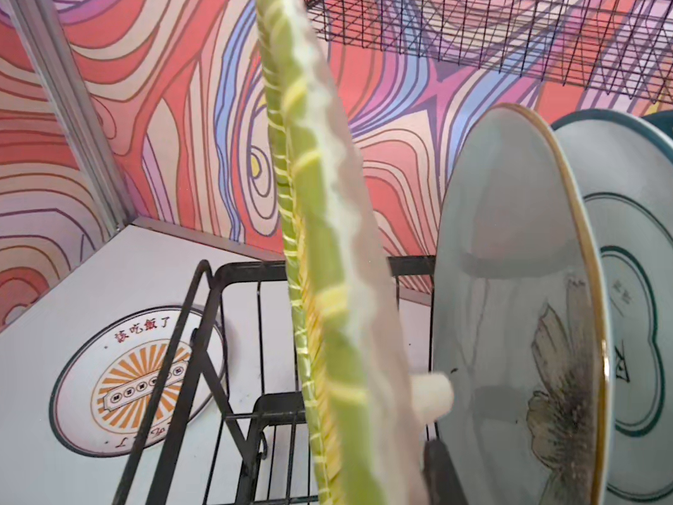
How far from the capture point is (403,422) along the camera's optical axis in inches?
2.74

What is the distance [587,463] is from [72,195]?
0.778 m

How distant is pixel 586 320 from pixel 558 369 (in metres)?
0.043

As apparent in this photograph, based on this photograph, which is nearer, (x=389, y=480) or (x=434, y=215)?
(x=389, y=480)

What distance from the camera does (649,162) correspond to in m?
0.141

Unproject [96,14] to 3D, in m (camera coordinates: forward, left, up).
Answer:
(0.579, 0.297, 0.286)

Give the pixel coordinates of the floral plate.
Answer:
[518,345]

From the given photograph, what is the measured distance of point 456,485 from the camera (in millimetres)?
78

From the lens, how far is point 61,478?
48.1 cm

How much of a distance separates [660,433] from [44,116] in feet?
2.513

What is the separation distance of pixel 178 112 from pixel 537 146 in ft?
1.913

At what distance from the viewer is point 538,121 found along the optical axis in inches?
5.40

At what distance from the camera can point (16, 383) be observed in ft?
1.840

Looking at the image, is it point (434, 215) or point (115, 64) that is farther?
point (115, 64)

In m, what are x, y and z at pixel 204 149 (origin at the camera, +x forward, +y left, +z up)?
(0.648, 0.184, 0.142)

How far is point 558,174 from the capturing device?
0.400 feet

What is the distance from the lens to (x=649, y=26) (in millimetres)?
333

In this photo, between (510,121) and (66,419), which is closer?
(510,121)
